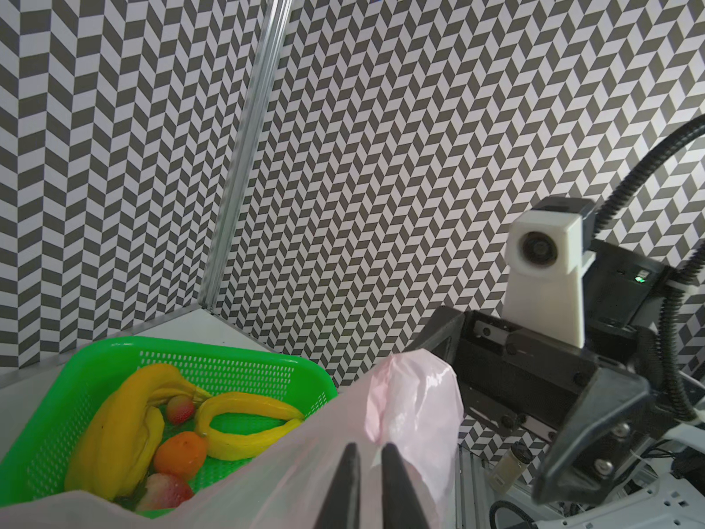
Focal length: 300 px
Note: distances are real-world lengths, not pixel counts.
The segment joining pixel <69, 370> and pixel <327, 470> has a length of 0.45 m.
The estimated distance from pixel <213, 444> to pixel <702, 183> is 0.87 m.
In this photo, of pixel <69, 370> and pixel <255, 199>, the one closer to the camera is pixel <69, 370>.
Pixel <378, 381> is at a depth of 0.11 m.
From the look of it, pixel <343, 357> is 0.73 m from the camera.
